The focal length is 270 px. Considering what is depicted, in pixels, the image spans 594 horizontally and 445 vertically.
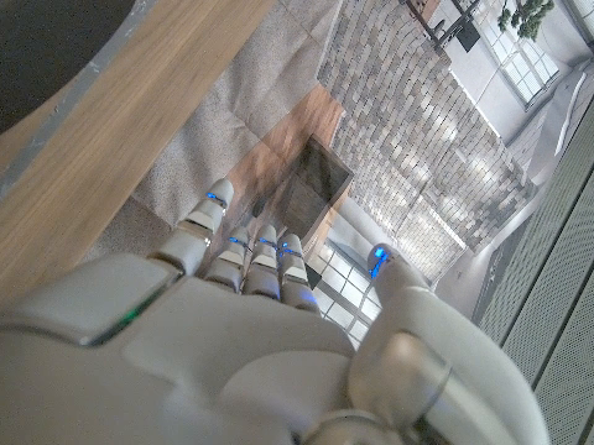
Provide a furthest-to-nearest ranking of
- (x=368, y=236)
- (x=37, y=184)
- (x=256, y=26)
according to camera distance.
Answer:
(x=368, y=236) > (x=256, y=26) > (x=37, y=184)

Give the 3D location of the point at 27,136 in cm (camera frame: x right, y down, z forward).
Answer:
(-19.9, -5.9, 22.1)

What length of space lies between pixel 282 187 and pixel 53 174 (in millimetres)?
343

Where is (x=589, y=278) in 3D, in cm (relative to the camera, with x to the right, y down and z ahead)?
(130.1, 23.1, 112.1)

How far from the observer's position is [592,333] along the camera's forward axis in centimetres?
101.3

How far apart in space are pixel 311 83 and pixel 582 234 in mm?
1537

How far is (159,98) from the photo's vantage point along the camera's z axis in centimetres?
36.1

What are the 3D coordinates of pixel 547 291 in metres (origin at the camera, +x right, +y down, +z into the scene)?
(1.216, 0.307, 1.236)

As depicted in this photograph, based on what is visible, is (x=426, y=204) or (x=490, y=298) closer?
(x=426, y=204)

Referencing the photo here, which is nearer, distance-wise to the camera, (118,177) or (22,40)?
(22,40)

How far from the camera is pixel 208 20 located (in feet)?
1.141

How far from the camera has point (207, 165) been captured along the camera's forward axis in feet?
1.687

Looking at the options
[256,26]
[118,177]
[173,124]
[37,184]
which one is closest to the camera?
[37,184]

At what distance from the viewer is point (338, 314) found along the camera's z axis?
23.20 inches

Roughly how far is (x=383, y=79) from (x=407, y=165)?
185 mm

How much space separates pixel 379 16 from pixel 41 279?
0.750 metres

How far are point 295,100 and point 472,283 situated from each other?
1.991ft

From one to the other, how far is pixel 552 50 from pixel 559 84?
0.306 ft

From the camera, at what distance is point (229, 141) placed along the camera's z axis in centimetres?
52.6

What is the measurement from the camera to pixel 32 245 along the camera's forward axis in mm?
319

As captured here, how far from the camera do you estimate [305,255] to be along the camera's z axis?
22.30 inches

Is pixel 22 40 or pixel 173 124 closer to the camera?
pixel 22 40

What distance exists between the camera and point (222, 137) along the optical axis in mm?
523
